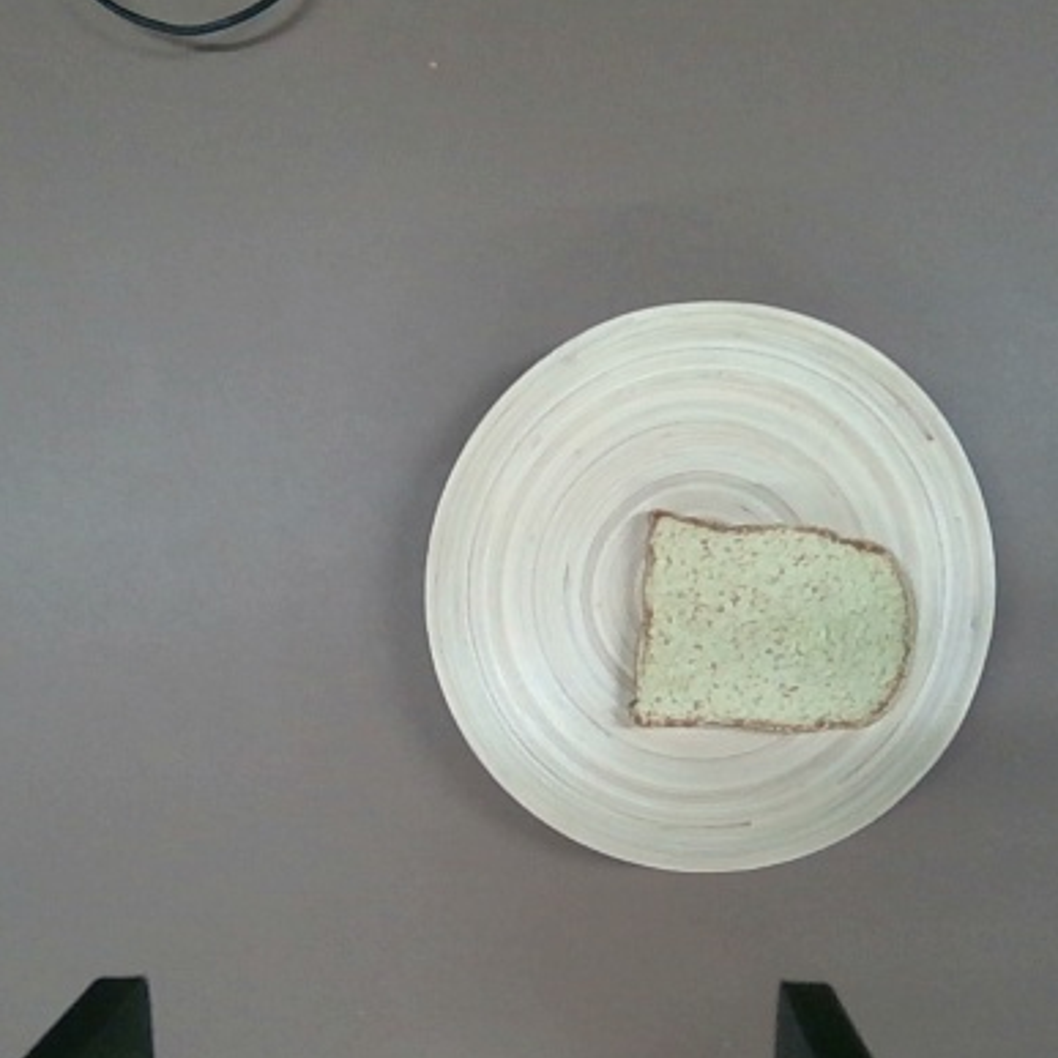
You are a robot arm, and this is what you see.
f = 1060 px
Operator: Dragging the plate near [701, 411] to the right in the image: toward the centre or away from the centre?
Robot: away from the centre
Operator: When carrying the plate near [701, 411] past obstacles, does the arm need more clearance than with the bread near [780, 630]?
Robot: yes
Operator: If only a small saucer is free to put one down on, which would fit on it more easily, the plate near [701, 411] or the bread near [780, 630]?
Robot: the bread
